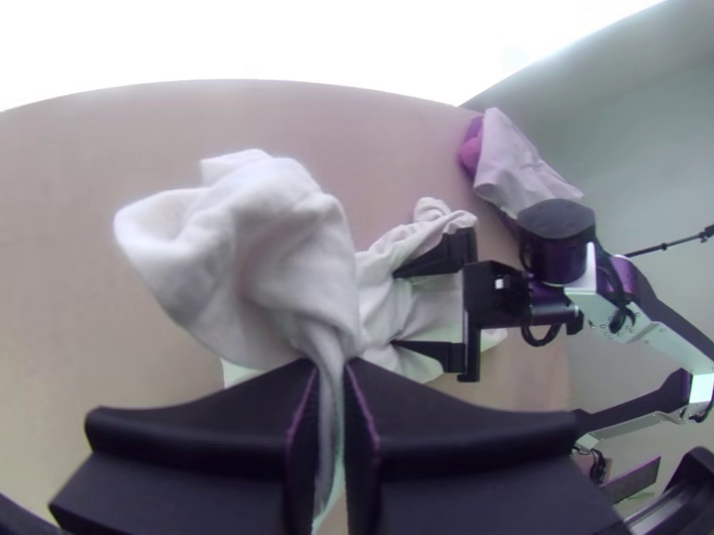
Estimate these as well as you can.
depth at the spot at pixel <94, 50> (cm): 34.8
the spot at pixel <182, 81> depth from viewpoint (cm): 29.2
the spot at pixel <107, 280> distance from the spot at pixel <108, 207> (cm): 6.4
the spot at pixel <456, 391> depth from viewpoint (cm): 44.1
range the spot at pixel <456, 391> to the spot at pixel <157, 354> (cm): 37.9
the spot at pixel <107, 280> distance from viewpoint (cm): 22.0
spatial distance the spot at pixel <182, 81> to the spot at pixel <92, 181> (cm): 14.9
